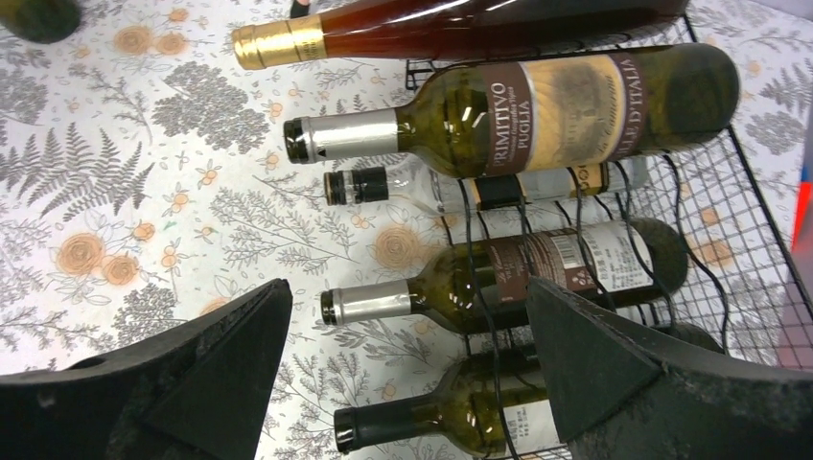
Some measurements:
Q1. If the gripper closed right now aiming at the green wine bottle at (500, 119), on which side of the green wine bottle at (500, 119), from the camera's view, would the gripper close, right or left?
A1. left

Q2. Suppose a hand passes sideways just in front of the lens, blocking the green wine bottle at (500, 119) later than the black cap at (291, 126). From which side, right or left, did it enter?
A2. left

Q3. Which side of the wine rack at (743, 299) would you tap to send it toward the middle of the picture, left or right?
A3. right

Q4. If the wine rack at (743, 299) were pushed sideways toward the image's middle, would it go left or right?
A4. left

